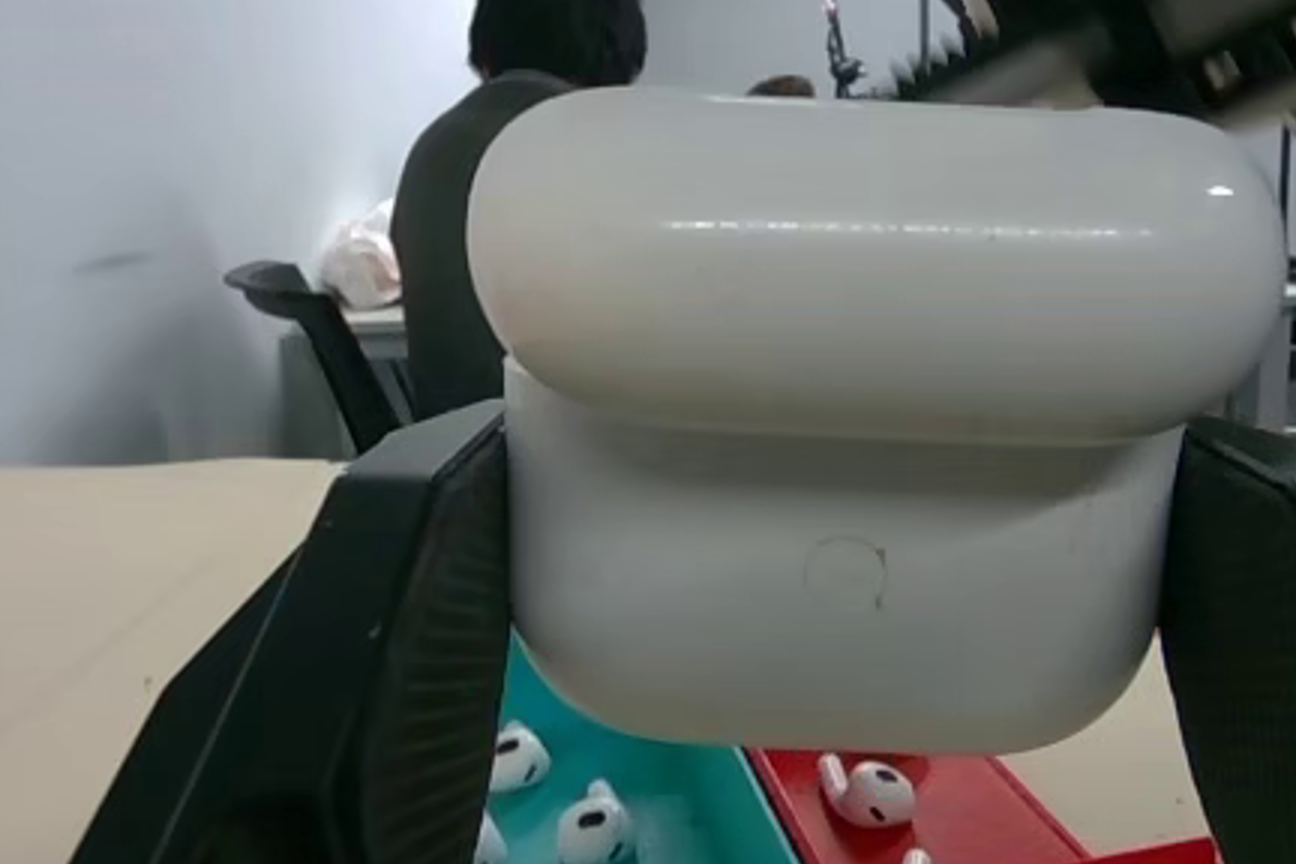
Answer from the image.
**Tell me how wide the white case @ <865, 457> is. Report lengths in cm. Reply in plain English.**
The white case @ <865, 457> has a width of 5.0 cm.

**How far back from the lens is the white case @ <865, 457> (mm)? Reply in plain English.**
The white case @ <865, 457> appears at a camera distance of 84 mm.

